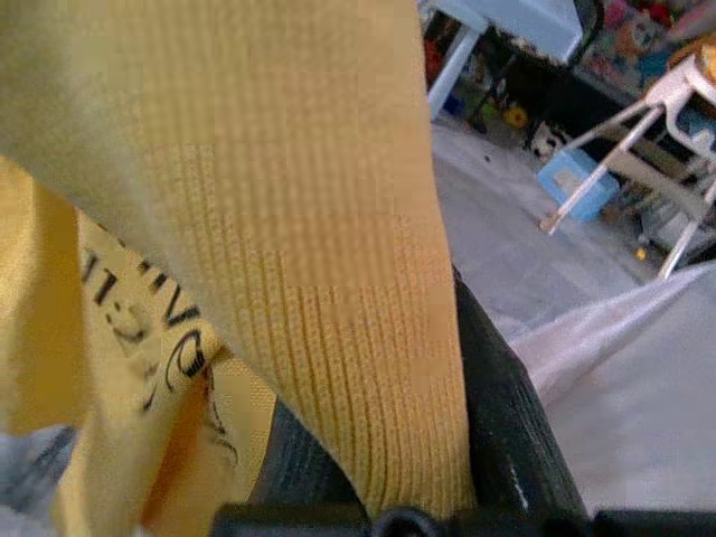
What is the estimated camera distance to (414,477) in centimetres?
6.0

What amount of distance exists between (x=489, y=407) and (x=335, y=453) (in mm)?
22

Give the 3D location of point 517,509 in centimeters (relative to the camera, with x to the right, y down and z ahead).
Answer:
(2.1, 3.2, 5.8)

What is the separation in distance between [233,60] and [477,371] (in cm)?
5.6

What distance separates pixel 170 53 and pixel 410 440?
0.202 feet

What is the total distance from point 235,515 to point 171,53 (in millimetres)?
62

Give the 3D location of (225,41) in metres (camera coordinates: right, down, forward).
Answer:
(-0.018, -0.030, 0.063)

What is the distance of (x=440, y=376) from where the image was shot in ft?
0.203

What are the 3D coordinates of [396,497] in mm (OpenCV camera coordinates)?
(5, 31, 59)

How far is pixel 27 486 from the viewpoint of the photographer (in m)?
0.660

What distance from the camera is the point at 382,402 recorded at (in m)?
0.058

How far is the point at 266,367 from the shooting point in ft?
0.197

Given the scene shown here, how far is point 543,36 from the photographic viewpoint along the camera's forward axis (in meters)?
0.670

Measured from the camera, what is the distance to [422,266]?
63mm

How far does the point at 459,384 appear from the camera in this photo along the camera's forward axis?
6.4 cm

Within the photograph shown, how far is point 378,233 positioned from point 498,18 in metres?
0.737

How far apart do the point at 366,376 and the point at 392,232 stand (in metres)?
0.019

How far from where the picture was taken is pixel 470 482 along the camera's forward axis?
0.206 feet
